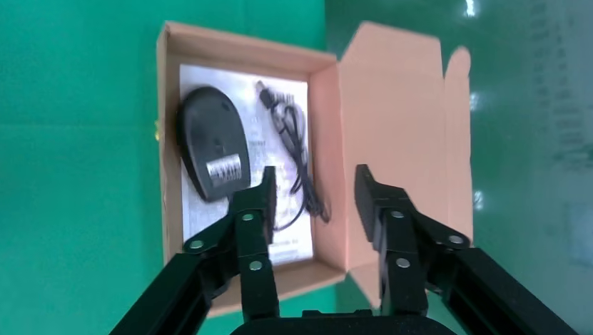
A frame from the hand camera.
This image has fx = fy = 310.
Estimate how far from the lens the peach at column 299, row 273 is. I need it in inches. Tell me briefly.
I don't see a peach.

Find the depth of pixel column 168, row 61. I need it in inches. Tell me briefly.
Maybe 11.2 inches.

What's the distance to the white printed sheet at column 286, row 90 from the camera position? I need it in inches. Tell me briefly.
The depth is 14.4 inches.

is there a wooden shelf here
No

